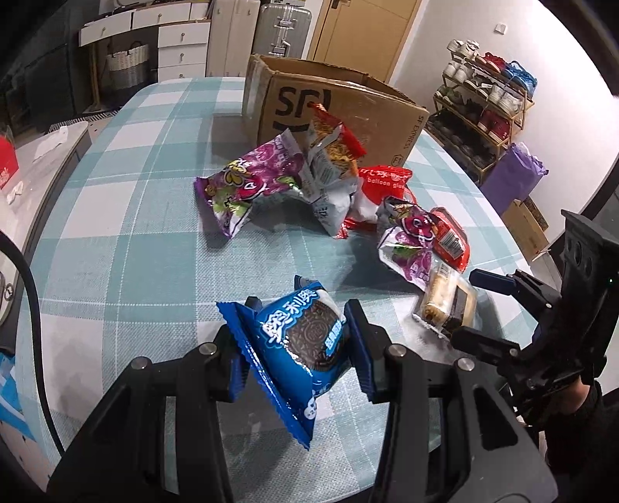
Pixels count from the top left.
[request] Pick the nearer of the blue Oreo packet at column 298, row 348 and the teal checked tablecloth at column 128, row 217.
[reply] blue Oreo packet
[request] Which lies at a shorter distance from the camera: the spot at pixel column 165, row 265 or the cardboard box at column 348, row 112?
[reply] spot at pixel column 165, row 265
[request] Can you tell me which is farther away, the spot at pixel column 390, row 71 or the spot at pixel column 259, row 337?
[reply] spot at pixel column 390, row 71
